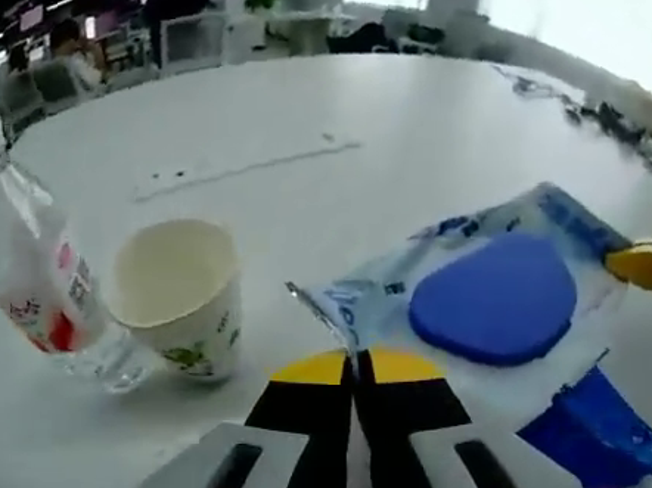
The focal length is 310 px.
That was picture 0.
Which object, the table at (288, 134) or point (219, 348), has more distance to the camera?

the table at (288, 134)

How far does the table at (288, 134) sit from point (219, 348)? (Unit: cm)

33.2 cm

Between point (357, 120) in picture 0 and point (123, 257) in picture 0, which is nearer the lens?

point (123, 257) in picture 0

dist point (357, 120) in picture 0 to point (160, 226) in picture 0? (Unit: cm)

37.9 cm

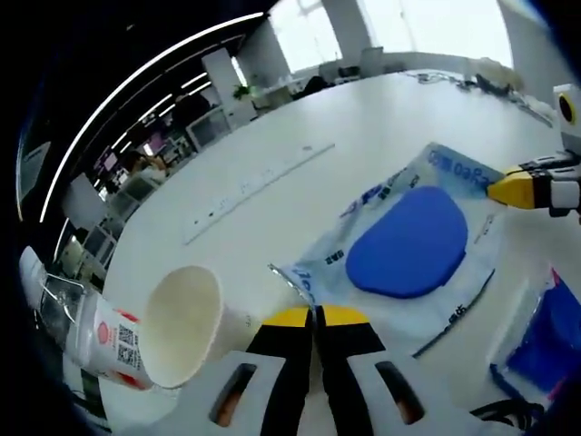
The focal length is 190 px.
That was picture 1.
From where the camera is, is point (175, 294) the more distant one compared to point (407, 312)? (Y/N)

N

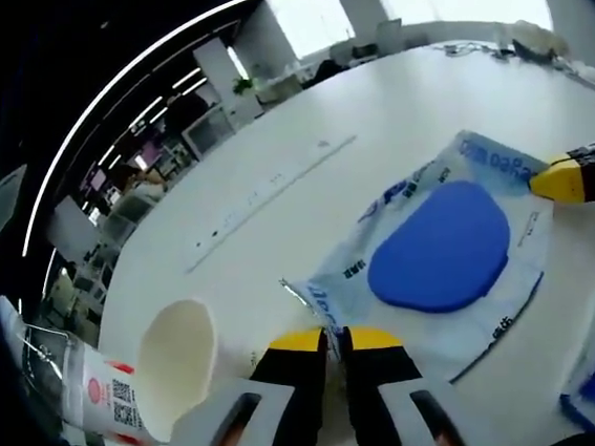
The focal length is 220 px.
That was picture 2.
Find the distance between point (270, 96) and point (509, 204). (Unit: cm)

368.1 cm

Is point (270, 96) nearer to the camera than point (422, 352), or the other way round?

point (422, 352)

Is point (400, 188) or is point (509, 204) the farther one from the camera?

point (400, 188)

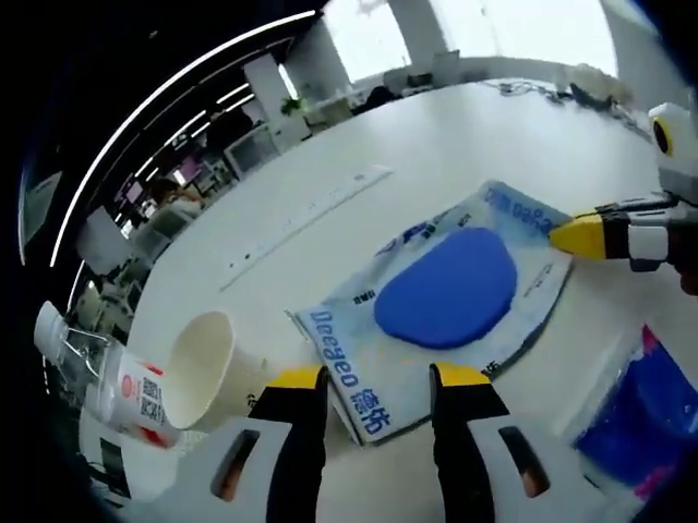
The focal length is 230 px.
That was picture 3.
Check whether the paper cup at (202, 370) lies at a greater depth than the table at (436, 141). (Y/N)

N

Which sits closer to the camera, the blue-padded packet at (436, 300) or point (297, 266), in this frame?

the blue-padded packet at (436, 300)

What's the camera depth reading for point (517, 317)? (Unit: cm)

11.8 cm

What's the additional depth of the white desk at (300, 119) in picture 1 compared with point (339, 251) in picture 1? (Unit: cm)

33.4 cm

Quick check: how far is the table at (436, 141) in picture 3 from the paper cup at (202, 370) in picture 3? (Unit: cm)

42.7 cm

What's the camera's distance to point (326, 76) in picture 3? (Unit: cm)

335.7 cm

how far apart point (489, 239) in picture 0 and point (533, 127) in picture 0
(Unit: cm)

51.2 cm

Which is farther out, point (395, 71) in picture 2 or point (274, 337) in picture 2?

point (395, 71) in picture 2

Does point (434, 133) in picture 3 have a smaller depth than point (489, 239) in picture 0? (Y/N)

N

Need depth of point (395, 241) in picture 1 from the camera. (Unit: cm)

13.6 cm

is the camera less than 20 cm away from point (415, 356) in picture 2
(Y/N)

Y

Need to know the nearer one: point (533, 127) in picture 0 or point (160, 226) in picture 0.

point (160, 226) in picture 0

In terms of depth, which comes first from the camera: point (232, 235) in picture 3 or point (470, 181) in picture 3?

point (470, 181) in picture 3

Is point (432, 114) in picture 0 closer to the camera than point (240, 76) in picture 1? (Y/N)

Y

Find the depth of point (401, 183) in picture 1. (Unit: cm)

17.3 cm

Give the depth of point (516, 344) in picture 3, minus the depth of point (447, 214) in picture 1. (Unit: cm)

-2.6 cm

